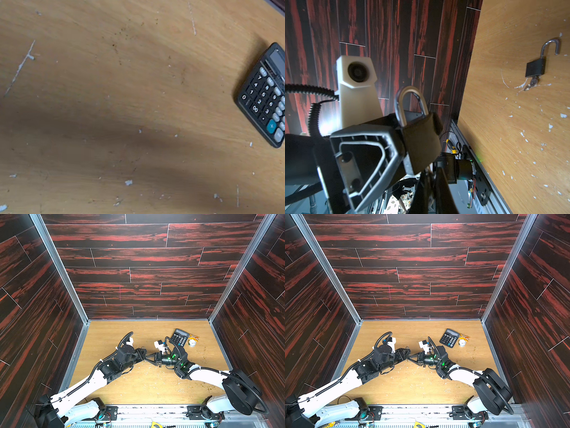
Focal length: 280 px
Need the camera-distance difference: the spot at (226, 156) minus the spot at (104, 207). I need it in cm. 9.1 centimeters.
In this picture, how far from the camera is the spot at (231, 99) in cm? 44.0 centimeters.
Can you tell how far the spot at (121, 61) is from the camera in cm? 37.4 centimeters.
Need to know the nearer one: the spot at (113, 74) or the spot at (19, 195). The spot at (19, 195).
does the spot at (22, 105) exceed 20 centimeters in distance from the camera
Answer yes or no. Yes.
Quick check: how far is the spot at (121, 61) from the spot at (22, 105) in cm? 11.0 centimeters.
